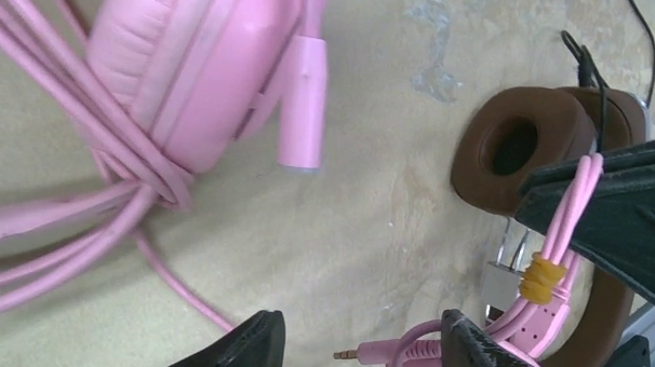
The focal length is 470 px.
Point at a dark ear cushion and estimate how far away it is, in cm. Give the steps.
Pixel: (530, 130)
Endpoints: (457, 193), (574, 96)
Span in pixels = sqrt((574 - 457)**2 + (193 - 96)**2) = 152 px
Real span ~ 8.1 cm
Distance = focal length * real span / span in pixels = 470 * 8.1 / 152 = 25.0 cm
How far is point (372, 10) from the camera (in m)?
0.240
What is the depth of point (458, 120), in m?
0.283
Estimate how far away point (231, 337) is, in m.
0.113
